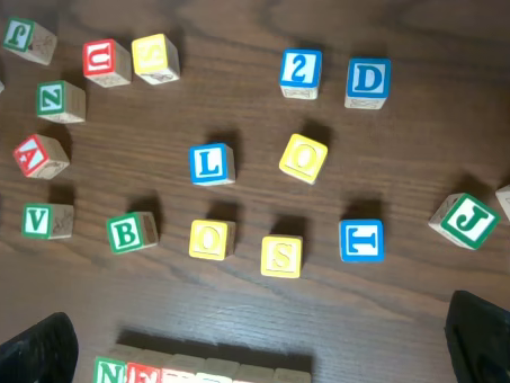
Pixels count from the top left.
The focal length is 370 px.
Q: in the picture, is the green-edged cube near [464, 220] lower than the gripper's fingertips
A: No.
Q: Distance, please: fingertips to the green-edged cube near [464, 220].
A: The distance separating the green-edged cube near [464, 220] from the fingertips is 223 millimetres.
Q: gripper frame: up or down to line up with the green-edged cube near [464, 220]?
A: For pointing at the green-edged cube near [464, 220], the required vertical shift in the gripper's frame is down.
